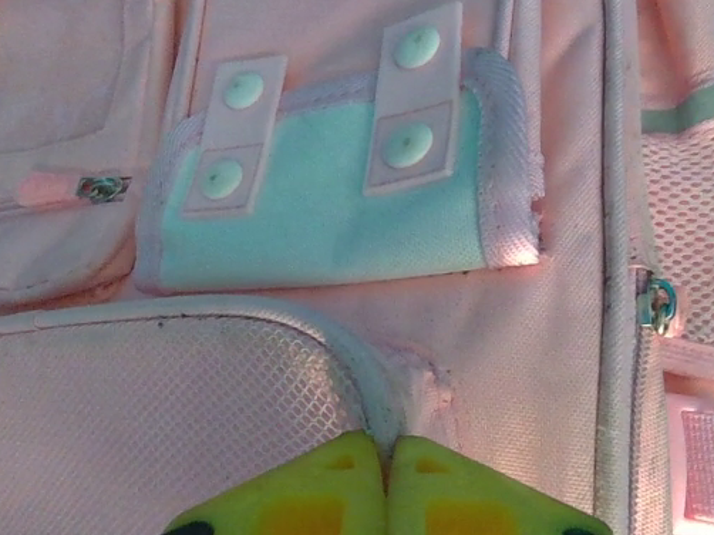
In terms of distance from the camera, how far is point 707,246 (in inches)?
5.94

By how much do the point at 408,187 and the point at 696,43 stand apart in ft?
0.346

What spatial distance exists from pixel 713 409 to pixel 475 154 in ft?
0.299

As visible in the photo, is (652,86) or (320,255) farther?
(652,86)

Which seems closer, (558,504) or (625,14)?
(558,504)

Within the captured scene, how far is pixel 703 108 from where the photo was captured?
155 mm

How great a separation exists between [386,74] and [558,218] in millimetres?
57

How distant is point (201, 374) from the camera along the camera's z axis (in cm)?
11.0

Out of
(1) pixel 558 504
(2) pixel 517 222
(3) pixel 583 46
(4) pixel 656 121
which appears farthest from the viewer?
(4) pixel 656 121

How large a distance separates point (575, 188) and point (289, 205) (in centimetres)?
6.9

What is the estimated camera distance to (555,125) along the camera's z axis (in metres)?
0.131

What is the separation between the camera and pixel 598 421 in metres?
0.114

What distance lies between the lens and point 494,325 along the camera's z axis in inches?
4.78

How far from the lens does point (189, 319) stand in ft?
0.381

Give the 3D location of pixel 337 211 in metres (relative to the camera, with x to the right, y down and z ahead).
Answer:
(-0.005, -0.014, 0.135)

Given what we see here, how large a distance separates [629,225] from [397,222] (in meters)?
0.054

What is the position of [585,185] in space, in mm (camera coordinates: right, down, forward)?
(53, -19, 127)

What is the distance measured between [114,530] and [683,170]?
0.563 ft

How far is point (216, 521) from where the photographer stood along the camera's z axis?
0.065m

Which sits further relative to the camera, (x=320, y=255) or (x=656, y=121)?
(x=656, y=121)

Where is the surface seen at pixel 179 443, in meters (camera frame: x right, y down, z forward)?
(-0.035, 0.035, 0.112)

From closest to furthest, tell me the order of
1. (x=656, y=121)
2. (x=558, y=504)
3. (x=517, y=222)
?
(x=558, y=504) < (x=517, y=222) < (x=656, y=121)

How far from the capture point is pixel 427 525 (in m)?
0.064
